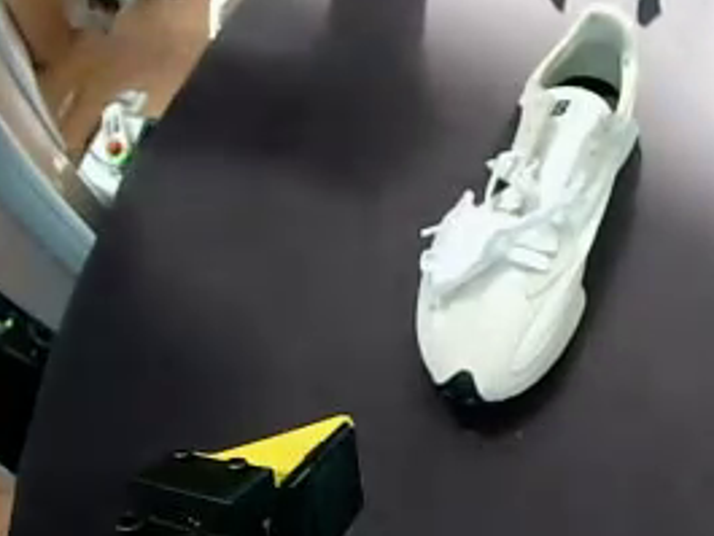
What's the as-the-crow-flies distance from the shoe at pixel (526, 211) to the spot at pixel (451, 432), in m? No need to be exact. -> 0.15m
Work out how far the spot at pixel (330, 74) is from the spot at pixel (709, 195). Use m. No need to be exact. -> 0.36m
I'd like the distance from the camera to the shoe at pixel (526, 211). Use m. No need to be exact. -> 0.33m
Tell me the distance from the viewpoint to the spot at pixel (397, 434). Use m. No need to be exact. -> 0.36m
Do you think the spot at pixel (330, 74) or the spot at pixel (709, 195) is closer to the camera? -> the spot at pixel (709, 195)
Tell me which of the spot at pixel (478, 4) and the spot at pixel (122, 381) is more distant from the lens. -> the spot at pixel (478, 4)
